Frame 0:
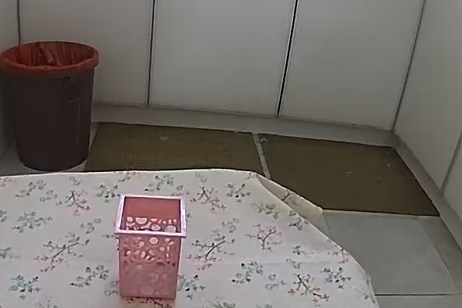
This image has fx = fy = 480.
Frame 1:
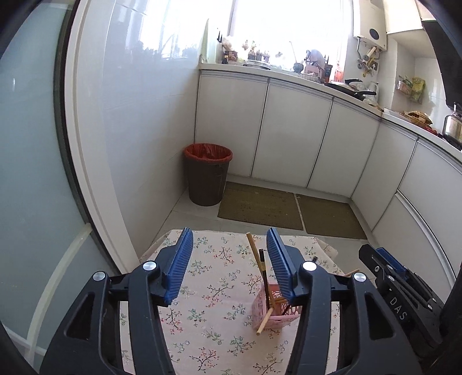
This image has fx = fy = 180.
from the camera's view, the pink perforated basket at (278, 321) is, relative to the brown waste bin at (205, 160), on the right.
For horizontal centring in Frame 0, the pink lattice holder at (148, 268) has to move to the right.
